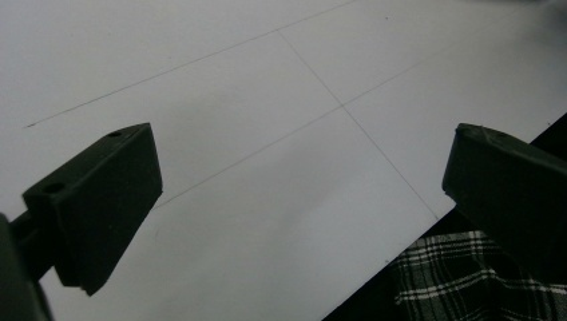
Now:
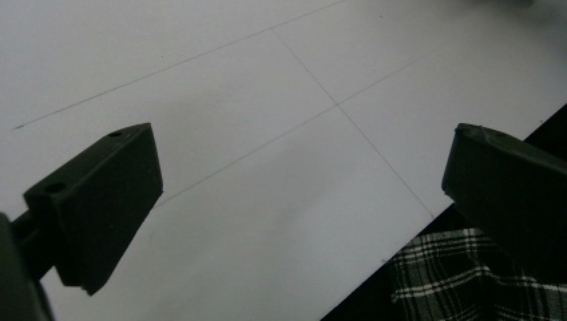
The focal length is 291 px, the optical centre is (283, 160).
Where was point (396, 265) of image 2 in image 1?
[400, 267]
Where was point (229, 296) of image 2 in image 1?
[232, 294]
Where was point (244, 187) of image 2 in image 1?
[248, 187]
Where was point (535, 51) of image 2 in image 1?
[543, 53]
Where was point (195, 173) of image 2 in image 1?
[200, 172]
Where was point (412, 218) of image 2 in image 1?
[416, 220]
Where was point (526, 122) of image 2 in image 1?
[533, 124]
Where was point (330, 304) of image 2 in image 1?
[333, 304]
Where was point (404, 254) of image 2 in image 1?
[408, 256]
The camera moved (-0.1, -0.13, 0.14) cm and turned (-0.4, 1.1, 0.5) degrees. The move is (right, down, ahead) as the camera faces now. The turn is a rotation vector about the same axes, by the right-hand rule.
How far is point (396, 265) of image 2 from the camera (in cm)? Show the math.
Match in image 1: (400, 267)
Lens distortion: small
Corrected for the turn = (400, 267) rotated by (0.4, -1.1, -0.5) degrees = (394, 263)
Shift in x = 394 − 396 = -2 px, too small to triangulate
Estimated depth ≈ 19.2 cm
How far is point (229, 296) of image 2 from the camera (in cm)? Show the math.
Match in image 1: (232, 294)
Lens distortion: small
Corrected for the turn = (232, 294) rotated by (0.4, -1.1, -0.5) degrees = (228, 292)
Shift in y = 292 − 296 = -4 px, too small to triangulate
Estimated depth ≈ 16.3 cm
